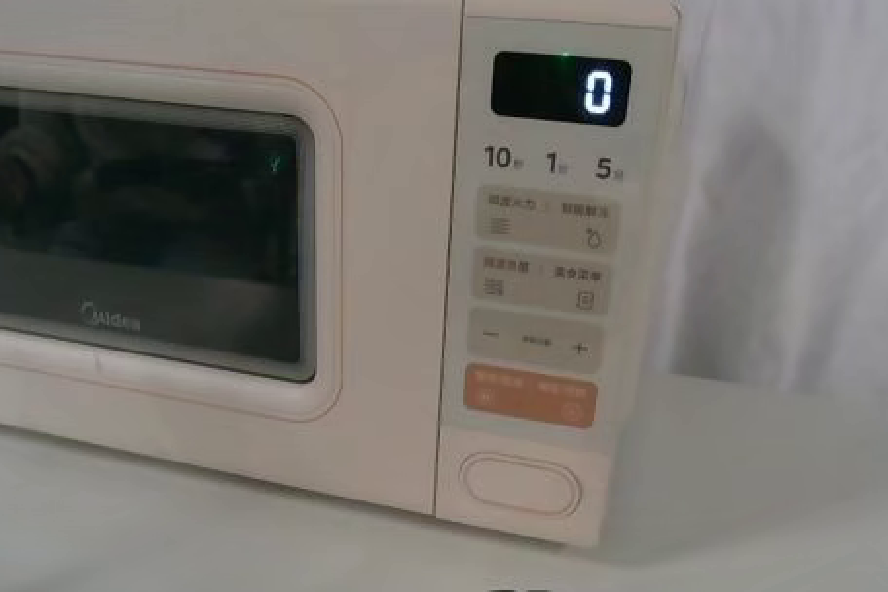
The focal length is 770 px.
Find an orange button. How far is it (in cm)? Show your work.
Location: (530, 398)
Edges: (466, 384), (594, 406)
Size in pixels = sqrt((594 - 466)^2 + (406 - 384)^2) = 130 px
True size: about 5.8 cm
Distance = focal length * true size / size in pixels = 770 * 5.8 / 130 = 34.4 cm
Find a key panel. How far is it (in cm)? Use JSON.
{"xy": [538, 295], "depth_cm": 32.1}
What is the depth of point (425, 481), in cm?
37.0
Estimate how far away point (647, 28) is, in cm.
27.8
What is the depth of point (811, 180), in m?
0.605
